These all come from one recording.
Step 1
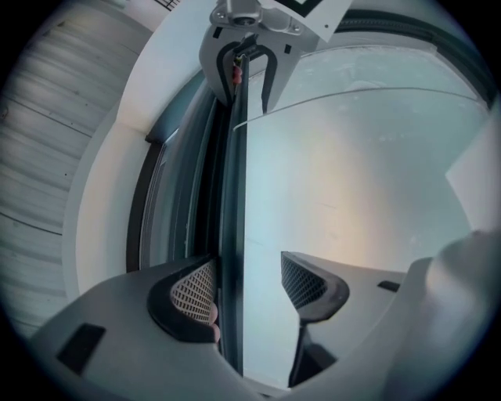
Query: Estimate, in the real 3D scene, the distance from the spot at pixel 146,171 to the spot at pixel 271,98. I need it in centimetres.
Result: About 80.2 centimeters
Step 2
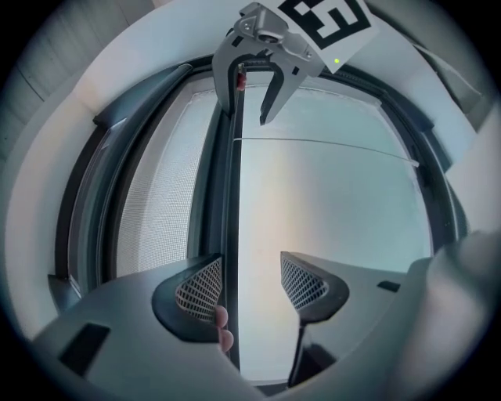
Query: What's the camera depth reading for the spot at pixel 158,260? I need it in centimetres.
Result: About 16.2 centimeters
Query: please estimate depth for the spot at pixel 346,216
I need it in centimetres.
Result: About 17.3 centimeters
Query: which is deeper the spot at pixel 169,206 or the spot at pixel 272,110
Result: The spot at pixel 169,206
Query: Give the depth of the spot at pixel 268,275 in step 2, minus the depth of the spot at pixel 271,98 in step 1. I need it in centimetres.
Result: 2.4 centimeters
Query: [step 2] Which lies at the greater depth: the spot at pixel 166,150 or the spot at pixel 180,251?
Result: The spot at pixel 166,150
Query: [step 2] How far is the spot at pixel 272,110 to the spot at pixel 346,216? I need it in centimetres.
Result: About 21.1 centimeters
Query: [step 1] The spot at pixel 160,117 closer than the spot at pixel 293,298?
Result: No
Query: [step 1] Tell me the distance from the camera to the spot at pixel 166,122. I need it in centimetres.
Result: About 49.7 centimeters
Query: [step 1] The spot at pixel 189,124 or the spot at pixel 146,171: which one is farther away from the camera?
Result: The spot at pixel 146,171
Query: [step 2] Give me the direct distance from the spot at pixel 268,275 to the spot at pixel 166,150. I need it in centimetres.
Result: About 33.4 centimeters
